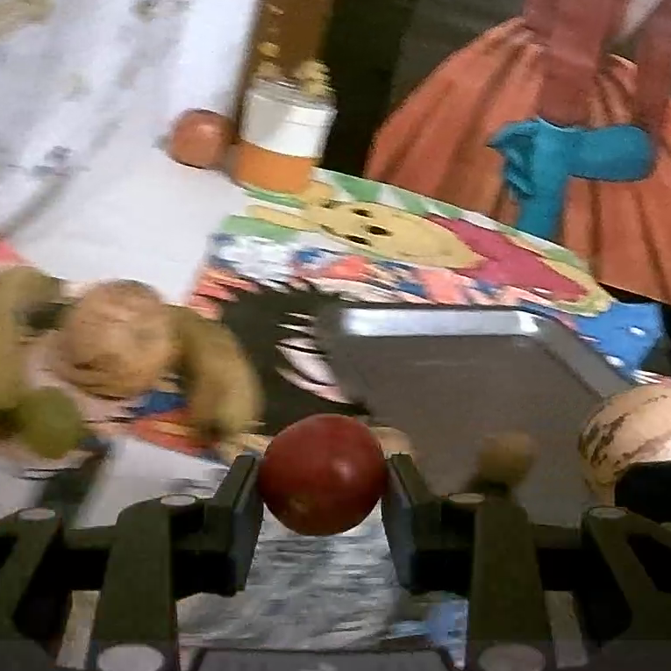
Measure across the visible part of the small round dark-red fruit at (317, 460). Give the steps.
Physical size: about 2.7 cm
Endpoints: (304, 418), (340, 533)
Apparent size = sqrt((340 - 304)^2 + (533 - 418)^2) = 121 px
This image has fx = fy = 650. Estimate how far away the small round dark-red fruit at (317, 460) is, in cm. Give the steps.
Depth = focal length * physical size / apparent size = 650 * 2.7 / 121 = 14.5 cm
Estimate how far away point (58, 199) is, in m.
0.454
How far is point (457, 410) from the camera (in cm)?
35.3
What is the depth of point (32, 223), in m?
0.415
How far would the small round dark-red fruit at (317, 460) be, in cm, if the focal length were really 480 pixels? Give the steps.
Depth = focal length * physical size / apparent size = 480 * 2.7 / 121 = 10.7 cm
